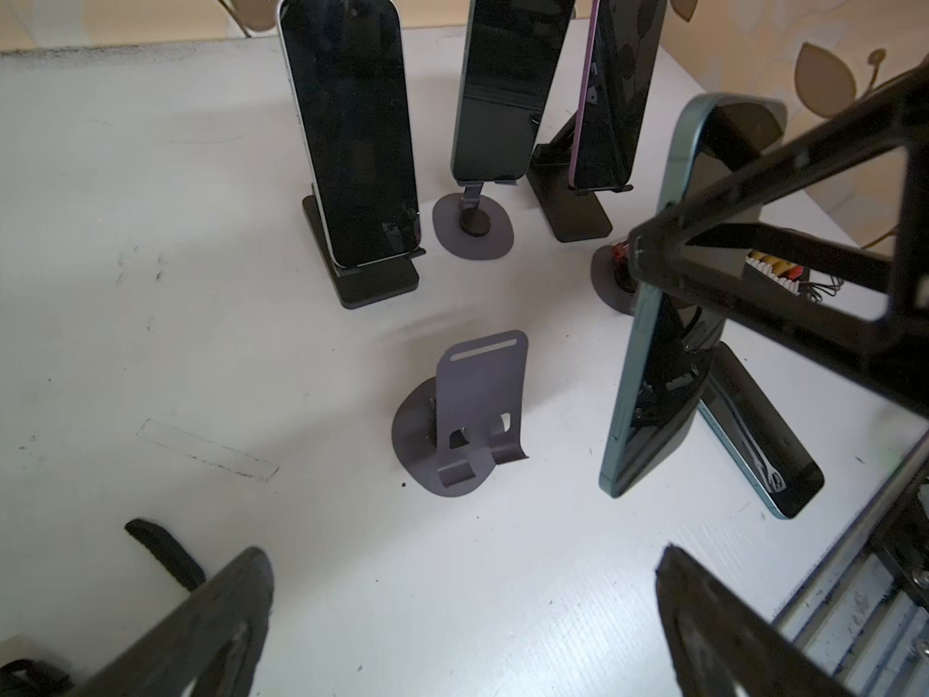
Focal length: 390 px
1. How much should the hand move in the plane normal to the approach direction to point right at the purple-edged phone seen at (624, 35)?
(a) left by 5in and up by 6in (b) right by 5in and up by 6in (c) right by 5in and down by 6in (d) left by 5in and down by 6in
b
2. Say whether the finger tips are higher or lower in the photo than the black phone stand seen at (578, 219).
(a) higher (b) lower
b
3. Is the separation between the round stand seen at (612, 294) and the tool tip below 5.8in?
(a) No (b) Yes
a
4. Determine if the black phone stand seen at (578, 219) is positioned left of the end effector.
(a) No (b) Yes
a
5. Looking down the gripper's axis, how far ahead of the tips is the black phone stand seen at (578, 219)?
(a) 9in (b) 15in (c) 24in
b
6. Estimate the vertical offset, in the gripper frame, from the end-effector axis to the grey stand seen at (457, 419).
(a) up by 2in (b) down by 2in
b
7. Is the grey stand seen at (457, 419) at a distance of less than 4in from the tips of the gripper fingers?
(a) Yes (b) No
b
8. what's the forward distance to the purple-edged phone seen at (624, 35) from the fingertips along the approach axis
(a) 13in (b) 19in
a
